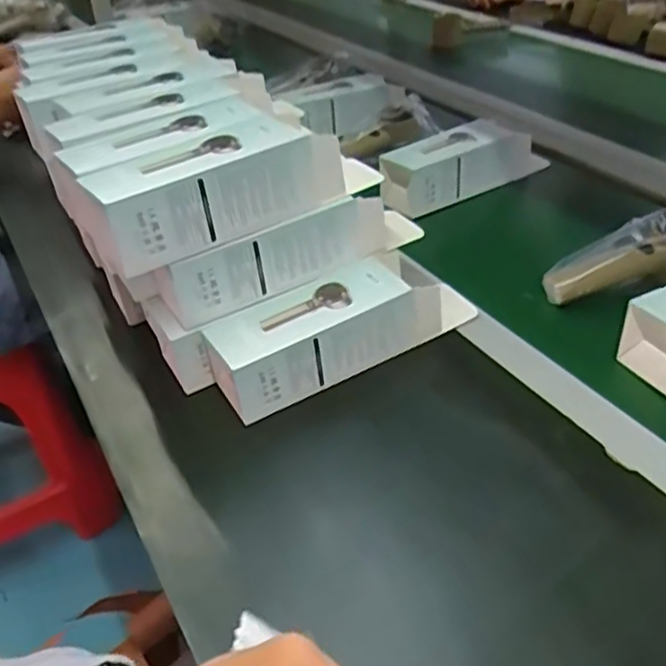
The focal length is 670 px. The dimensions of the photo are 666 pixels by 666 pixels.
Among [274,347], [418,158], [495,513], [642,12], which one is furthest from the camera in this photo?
[642,12]

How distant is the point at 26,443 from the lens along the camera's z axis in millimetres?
1516

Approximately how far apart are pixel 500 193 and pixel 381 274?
336 millimetres

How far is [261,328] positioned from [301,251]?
0.07 meters

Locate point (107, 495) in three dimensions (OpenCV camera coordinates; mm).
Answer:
(-435, 314, 1301)

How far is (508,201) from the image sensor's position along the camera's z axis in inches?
32.77

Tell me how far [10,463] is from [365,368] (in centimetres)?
121.5

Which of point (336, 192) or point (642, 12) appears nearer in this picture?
point (336, 192)

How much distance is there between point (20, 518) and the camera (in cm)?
125.4

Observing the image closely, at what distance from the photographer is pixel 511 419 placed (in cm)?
49.7

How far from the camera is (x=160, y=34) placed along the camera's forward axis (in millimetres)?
787

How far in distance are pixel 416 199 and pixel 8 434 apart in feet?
3.86

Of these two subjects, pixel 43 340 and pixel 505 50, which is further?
pixel 505 50

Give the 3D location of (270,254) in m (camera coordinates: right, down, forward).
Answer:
(-0.049, -0.062, 0.529)

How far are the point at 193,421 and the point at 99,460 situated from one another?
2.587 ft

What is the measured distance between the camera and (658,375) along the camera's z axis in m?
0.51

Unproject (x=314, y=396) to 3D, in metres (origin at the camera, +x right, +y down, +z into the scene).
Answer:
(-0.015, 0.051, 0.537)

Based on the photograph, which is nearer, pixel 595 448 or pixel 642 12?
pixel 595 448

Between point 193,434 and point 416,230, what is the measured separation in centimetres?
26.1

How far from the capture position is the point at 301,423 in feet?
1.72

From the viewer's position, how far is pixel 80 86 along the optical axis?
2.123 ft

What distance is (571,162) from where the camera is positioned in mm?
854

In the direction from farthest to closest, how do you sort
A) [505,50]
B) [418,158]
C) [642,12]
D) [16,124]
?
[505,50] → [642,12] → [16,124] → [418,158]
